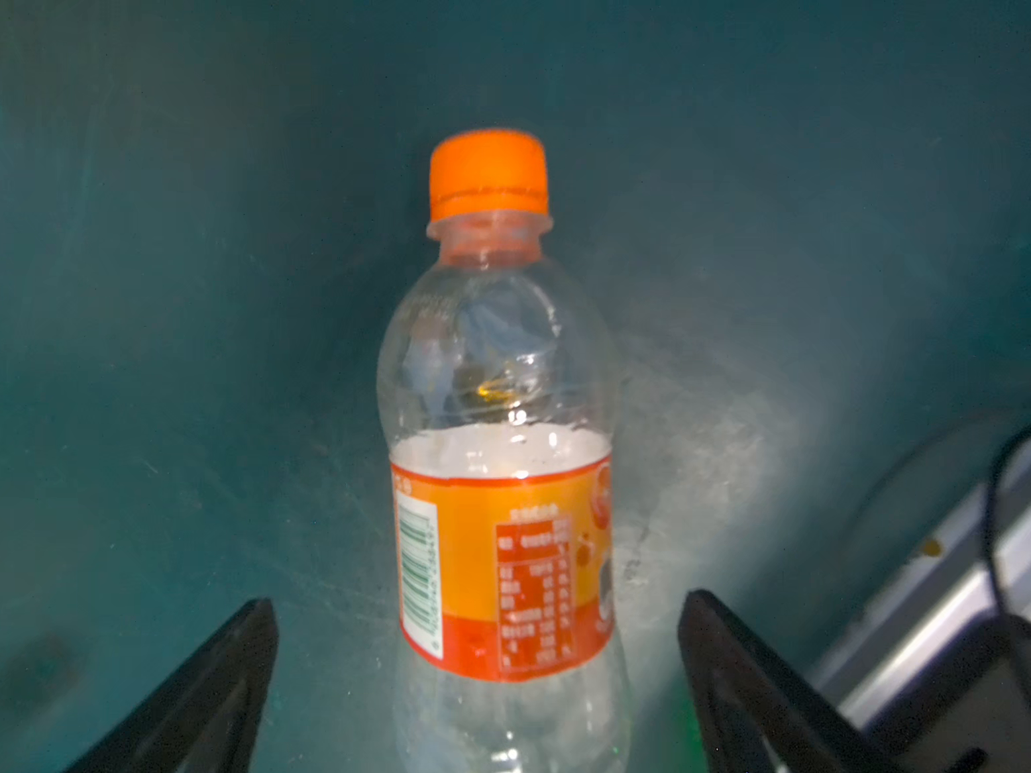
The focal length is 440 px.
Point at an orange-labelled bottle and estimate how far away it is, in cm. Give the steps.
Pixel: (496, 354)
Opposite edges: (392, 468), (610, 459)
Span in the image = √((610 - 392)² + (468 - 459)²) = 218 px
Real span ≈ 5.1 cm
Distance = focal length · real span / span in the image = 440 · 5.1 / 218 = 10.3 cm
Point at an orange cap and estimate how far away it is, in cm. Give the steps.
Pixel: (488, 172)
Opposite edges: (430, 177), (546, 170)
Span in the image = √((546 - 430)² + (177 - 170)²) = 116 px
Real span ≈ 2.8 cm
Distance = focal length · real span / span in the image = 440 · 2.8 / 116 = 10.6 cm
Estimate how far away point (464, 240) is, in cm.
10.8
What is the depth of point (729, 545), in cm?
14.0
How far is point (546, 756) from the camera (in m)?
0.100
